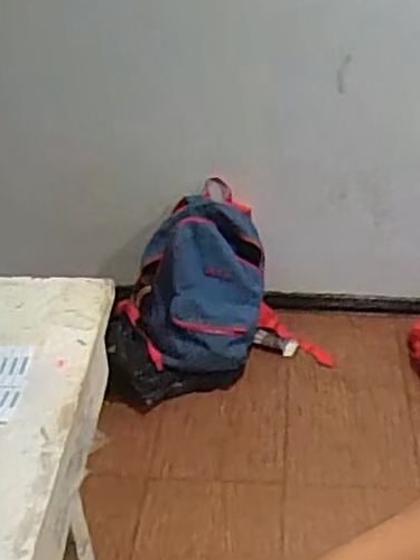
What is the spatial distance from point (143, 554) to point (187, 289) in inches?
23.11

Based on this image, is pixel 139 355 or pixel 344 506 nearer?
pixel 344 506

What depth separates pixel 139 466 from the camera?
158.7cm

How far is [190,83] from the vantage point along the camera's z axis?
1.414 meters

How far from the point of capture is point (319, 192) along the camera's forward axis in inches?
68.06

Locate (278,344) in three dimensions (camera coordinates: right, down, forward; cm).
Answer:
(17.8, 16.7, 187.2)

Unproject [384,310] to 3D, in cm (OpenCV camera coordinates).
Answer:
(47.6, 8.4, 194.1)

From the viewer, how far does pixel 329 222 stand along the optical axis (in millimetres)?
1765

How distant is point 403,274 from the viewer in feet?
6.152

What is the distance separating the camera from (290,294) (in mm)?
1971

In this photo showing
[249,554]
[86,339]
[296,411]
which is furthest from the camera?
[296,411]

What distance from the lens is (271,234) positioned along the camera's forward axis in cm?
185.4

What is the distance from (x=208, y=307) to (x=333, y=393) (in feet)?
1.207

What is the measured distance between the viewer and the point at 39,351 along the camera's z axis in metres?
0.590

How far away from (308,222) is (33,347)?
128.5 cm

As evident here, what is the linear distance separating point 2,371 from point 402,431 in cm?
124.4

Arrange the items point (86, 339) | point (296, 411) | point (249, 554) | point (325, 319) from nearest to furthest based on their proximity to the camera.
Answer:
point (86, 339)
point (249, 554)
point (296, 411)
point (325, 319)

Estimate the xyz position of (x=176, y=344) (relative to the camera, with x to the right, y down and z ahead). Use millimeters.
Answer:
(-77, 151, 1710)

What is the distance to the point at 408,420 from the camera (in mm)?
1650

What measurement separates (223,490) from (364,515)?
0.300 meters

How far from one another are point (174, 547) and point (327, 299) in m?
0.814

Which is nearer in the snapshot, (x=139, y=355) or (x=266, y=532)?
(x=266, y=532)

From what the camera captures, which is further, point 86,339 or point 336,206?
point 336,206
